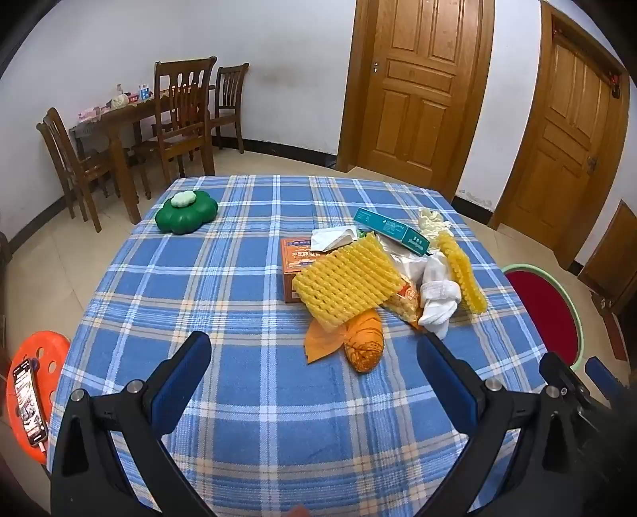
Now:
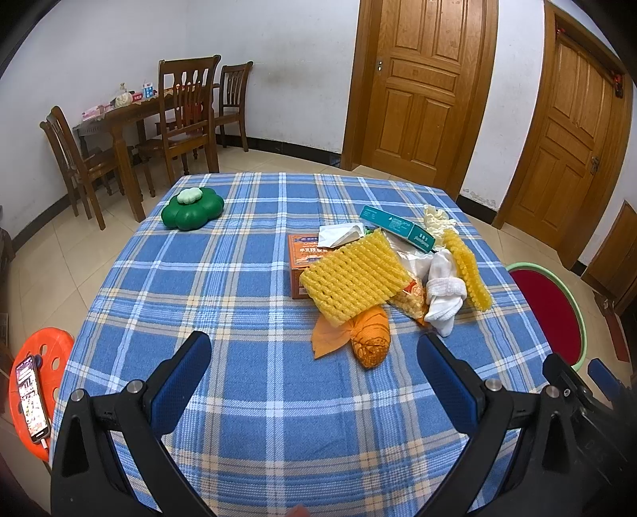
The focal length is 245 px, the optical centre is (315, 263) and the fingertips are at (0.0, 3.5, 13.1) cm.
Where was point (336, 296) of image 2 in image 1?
[329, 301]
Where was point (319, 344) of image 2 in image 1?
[312, 349]
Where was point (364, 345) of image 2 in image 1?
[357, 350]
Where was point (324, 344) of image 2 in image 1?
[317, 348]
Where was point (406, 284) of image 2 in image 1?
[400, 287]
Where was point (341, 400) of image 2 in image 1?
[334, 405]
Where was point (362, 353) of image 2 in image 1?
[356, 357]
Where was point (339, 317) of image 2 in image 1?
[331, 322]
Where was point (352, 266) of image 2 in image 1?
[345, 270]
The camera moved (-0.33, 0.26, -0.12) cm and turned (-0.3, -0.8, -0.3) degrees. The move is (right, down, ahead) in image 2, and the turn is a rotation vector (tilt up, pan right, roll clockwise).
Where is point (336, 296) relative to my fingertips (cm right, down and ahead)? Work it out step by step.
Same point in image 1: (329, 301)
Lens distortion: small
With the camera's turn undone = (329, 301) rotated by (0.3, 0.8, 0.3) degrees = (332, 300)
Parallax in x = 332 - 336 = -4 px, too small to triangulate
Estimated depth: about 19.1 cm
Right of the camera = (x - centre x) * depth / focal length = (336 - 315) * 19.1 / 245 = 1.6 cm
Down from the camera = (y - centre y) * depth / focal length = (296 - 263) * 19.1 / 245 = 2.6 cm
Offset = (right, down, depth) - fingertips = (1.6, 2.6, 19.1) - (0.0, 3.5, 13.1) = (1.6, -0.9, 6.0) cm
Would the fingertips close on that exact spot? no
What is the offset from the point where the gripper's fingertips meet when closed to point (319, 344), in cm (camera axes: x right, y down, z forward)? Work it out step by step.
Same point in image 1: (312, 349)
Lens distortion: small
With the camera's turn undone = (312, 349) rotated by (0.3, 0.8, 0.3) degrees = (315, 348)
Parallax in x = 315 - 319 = -4 px, too small to triangulate
Estimated depth: about 19.6 cm
Right of the camera: about 0.4 cm
Down from the camera: about 6.8 cm
Offset = (right, down, depth) - fingertips = (0.4, 6.8, 19.6) - (0.0, 3.5, 13.1) = (0.4, 3.3, 6.5) cm
Would the fingertips close on that exact spot? no
